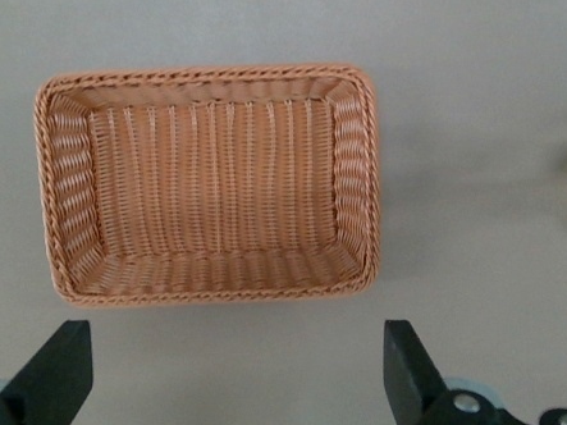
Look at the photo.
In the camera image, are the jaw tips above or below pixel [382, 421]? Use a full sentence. The jaw tips appear above pixel [382, 421] in the camera image.
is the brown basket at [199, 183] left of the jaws yes
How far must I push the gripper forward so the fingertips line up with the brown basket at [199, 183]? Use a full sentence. The remaining forward travel before the fingers are even with the brown basket at [199, 183] is 39.9 centimetres.
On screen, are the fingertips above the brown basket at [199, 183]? No.
